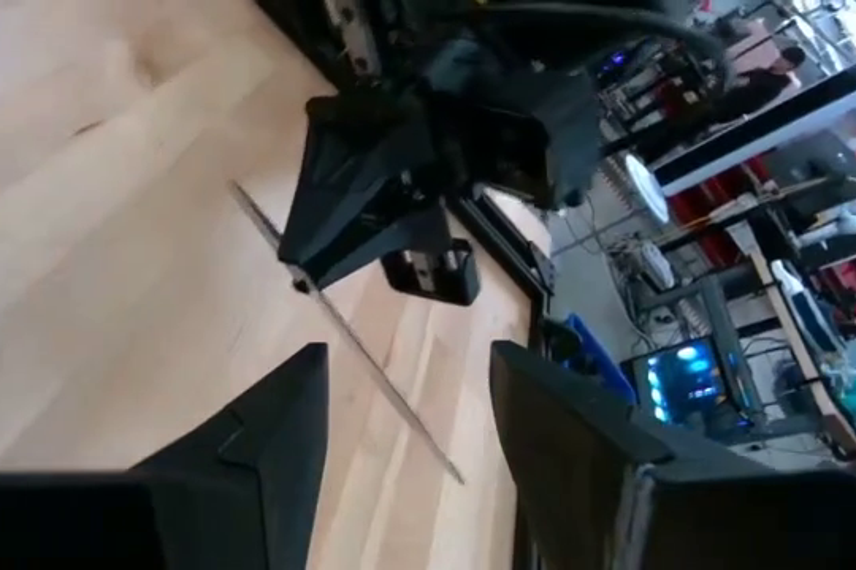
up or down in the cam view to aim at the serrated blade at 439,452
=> Looks like down.
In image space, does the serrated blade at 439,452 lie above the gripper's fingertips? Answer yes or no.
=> No.
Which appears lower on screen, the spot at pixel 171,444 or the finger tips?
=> The spot at pixel 171,444 is lower in the photo.
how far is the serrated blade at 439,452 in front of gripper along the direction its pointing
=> Something like 270 mm.
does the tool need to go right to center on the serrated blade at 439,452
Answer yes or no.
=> yes
